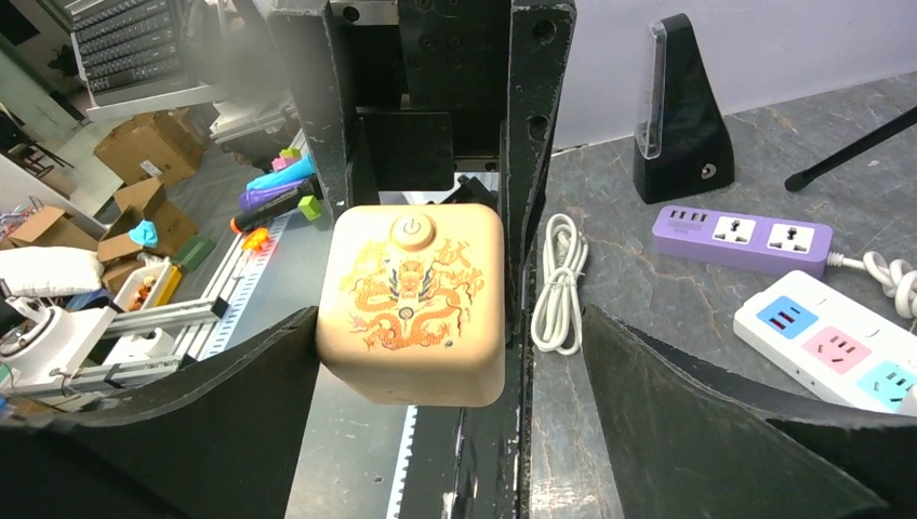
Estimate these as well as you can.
Query: Where does the tan dragon-printed plug cube sit laterally compared with the fingertips?
Result: Left: 12 mm
Query: Where does the unheld white power strip sit laterally compared with the fingertips?
Result: Right: 309 mm
Query: Given the gripper's current pointing direction, how far ahead of the fingertips is the unheld white power strip?
Result: Roughly 97 mm
Query: Camera distance of the tan dragon-printed plug cube?
Result: Roughly 132 mm
